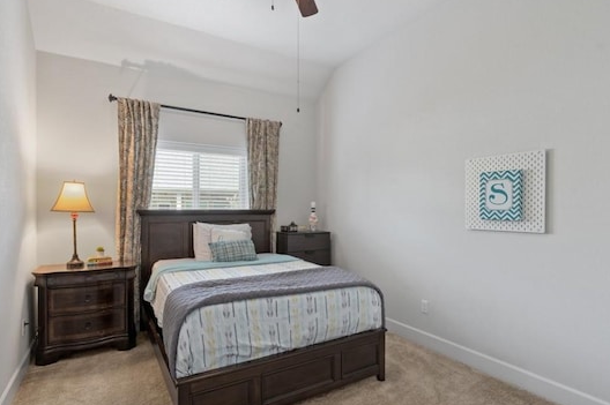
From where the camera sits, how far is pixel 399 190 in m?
3.47

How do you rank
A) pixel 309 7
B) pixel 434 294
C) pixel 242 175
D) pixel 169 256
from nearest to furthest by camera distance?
pixel 309 7
pixel 434 294
pixel 169 256
pixel 242 175

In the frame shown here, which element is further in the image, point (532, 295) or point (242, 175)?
point (242, 175)

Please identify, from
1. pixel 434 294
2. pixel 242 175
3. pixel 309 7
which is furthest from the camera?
pixel 242 175

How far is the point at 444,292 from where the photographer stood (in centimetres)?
300

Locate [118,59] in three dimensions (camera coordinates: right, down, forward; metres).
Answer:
(-1.99, -1.52, 3.59)

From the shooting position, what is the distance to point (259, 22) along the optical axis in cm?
339

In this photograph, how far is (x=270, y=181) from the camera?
4.40 metres

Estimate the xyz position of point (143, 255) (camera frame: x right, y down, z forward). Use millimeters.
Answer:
(-1735, 576, 3556)

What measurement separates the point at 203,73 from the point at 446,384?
4.02 meters

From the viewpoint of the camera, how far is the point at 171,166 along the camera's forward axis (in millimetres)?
3916

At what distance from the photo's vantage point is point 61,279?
2.83m

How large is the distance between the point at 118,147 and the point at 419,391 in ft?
12.0

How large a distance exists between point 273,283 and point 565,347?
6.70ft

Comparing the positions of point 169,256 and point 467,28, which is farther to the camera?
point 169,256

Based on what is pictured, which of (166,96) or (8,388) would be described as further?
(166,96)

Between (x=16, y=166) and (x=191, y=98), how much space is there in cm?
198

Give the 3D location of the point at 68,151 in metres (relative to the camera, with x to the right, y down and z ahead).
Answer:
(-2.40, -0.51, 3.39)

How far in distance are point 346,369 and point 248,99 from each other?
11.3ft

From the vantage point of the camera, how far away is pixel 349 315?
2.37m

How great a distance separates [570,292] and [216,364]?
234 centimetres

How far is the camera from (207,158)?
13.6 ft

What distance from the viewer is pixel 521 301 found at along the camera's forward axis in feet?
8.03
